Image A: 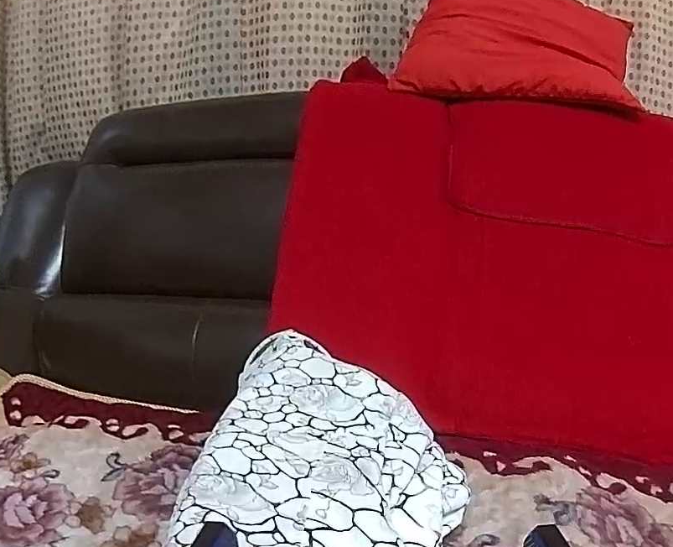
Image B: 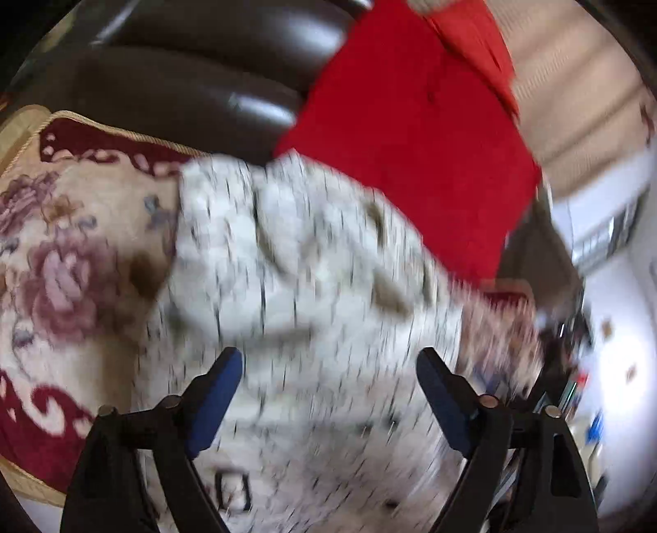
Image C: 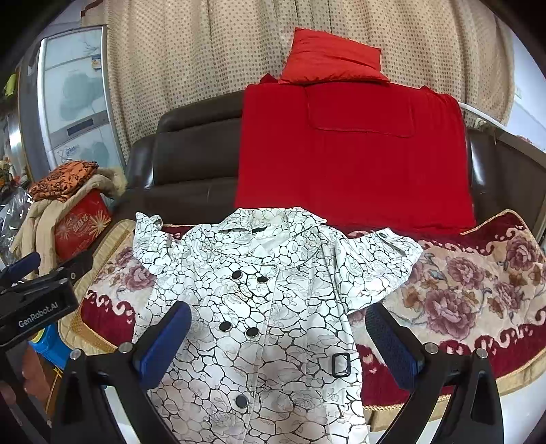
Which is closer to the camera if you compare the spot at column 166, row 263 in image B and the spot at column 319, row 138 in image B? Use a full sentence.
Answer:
Of the spot at column 166, row 263 in image B and the spot at column 319, row 138 in image B, the shallower in depth is the spot at column 166, row 263 in image B.
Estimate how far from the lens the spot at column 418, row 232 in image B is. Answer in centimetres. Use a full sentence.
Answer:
The camera's distance to the spot at column 418, row 232 in image B comes out to 53.3 cm.
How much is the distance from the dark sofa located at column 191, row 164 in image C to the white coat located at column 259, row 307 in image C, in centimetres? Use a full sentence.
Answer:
A string stretched from the dark sofa located at column 191, row 164 in image C to the white coat located at column 259, row 307 in image C would measure 59.5 cm.
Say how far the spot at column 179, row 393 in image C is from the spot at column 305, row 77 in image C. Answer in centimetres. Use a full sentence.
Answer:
distance from the spot at column 179, row 393 in image C to the spot at column 305, row 77 in image C is roughly 91.1 cm
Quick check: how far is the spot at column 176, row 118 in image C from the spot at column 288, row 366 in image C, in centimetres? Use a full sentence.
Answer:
The straight-line distance between the spot at column 176, row 118 in image C and the spot at column 288, row 366 in image C is 93.8 cm.
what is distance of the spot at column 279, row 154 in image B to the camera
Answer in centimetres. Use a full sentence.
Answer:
Seen from the camera, the spot at column 279, row 154 in image B lies at a depth of 36.8 cm.
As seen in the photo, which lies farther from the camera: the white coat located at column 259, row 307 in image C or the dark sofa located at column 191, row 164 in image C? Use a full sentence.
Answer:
Ranking the white coat located at column 259, row 307 in image C and the dark sofa located at column 191, row 164 in image C by depth, the farther comes out as the dark sofa.
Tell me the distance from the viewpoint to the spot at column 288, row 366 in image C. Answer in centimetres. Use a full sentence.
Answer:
The range from the camera to the spot at column 288, row 366 in image C is 28.5 cm.
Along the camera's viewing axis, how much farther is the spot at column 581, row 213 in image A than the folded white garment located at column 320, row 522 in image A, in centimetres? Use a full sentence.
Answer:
The depth gap between the folded white garment located at column 320, row 522 in image A and the farther spot at column 581, row 213 in image A is 33.0 cm.
